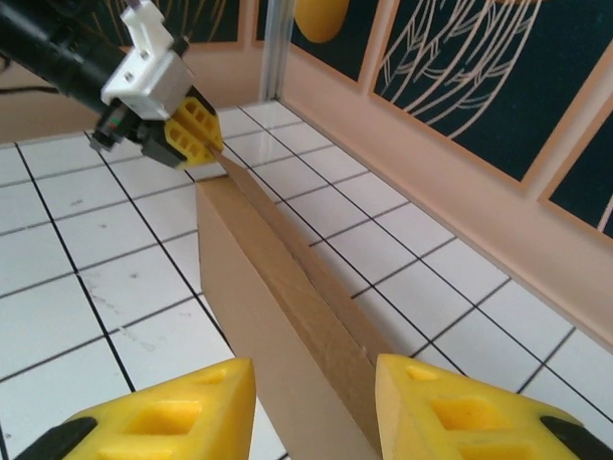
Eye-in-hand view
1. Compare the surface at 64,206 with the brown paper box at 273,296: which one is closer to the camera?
brown paper box at 273,296
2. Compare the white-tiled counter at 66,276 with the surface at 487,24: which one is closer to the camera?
white-tiled counter at 66,276
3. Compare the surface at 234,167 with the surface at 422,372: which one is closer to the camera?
surface at 422,372
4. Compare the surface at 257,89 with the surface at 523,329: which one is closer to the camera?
surface at 523,329
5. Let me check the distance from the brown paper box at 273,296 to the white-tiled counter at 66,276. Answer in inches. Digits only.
11.9
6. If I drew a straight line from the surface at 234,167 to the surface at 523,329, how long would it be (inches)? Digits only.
16.5
